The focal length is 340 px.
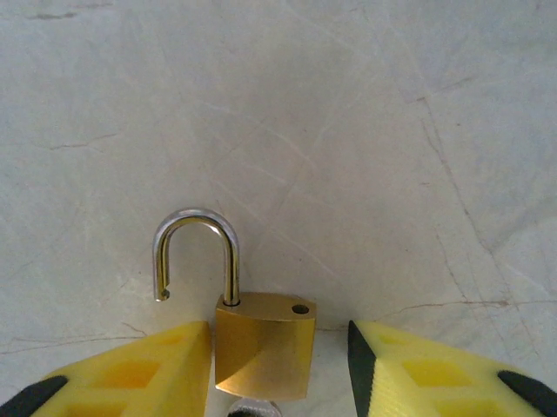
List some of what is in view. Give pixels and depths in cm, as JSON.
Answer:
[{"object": "brass padlock", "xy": [263, 343], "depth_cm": 8.1}]

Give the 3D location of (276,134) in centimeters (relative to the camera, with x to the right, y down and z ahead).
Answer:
(0.0, -1.7, 7.8)

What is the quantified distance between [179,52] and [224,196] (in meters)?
0.033

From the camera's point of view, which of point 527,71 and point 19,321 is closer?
point 527,71

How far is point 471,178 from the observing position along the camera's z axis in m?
0.080

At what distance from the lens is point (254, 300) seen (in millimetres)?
87

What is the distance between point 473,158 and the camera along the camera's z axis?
0.079 m

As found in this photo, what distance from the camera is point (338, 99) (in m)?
0.075

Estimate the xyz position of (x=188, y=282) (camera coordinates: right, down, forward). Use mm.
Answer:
(-22, 19, 89)

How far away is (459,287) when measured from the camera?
8.8 cm

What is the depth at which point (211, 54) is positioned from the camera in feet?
0.240

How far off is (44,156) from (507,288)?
12.0 cm

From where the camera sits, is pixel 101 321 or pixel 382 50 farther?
pixel 101 321

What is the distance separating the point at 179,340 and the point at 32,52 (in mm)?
72

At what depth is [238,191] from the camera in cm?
8.2

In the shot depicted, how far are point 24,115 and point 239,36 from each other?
52 millimetres

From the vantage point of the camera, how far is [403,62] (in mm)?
73
